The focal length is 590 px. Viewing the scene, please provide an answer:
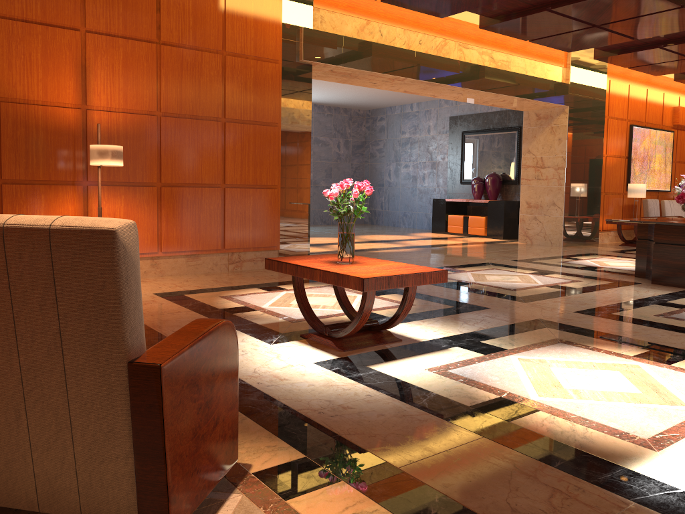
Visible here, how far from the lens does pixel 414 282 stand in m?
3.74

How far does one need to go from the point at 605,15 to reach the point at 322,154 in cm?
1057

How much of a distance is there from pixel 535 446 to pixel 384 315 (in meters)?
2.58

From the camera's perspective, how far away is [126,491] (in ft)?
5.64

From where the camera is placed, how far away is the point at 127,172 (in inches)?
258

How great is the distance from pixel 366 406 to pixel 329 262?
4.83 ft

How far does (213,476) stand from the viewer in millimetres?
1979

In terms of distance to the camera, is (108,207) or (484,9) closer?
(108,207)

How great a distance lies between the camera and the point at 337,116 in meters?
17.4

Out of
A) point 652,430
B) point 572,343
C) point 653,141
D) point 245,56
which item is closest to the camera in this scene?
point 652,430

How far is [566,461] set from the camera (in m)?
2.34

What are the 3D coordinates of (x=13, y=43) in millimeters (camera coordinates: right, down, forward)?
(-3233, -1858, 5817)

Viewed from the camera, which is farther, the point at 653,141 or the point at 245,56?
the point at 653,141

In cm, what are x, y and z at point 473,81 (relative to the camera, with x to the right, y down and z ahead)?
(217, -251, 980)

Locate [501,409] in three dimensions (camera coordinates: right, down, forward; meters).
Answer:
(0.77, 0.86, 2.88)

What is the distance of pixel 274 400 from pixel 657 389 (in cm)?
206

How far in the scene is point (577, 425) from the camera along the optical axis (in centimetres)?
270

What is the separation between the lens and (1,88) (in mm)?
5785

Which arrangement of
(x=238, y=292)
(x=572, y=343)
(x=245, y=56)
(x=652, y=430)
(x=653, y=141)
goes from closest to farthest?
(x=652, y=430) → (x=572, y=343) → (x=238, y=292) → (x=245, y=56) → (x=653, y=141)

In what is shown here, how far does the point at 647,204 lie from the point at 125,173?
36.2 feet

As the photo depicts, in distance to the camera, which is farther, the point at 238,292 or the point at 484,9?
the point at 484,9

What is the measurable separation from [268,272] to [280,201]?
1013mm

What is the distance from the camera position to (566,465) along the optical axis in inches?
90.7
